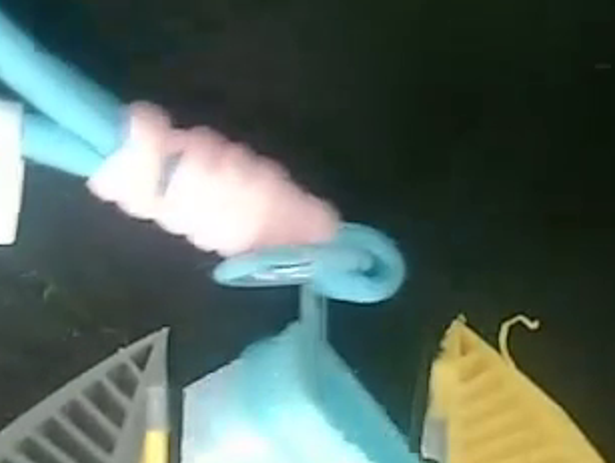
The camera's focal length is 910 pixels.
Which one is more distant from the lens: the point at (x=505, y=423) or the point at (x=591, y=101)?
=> point at (x=591, y=101)
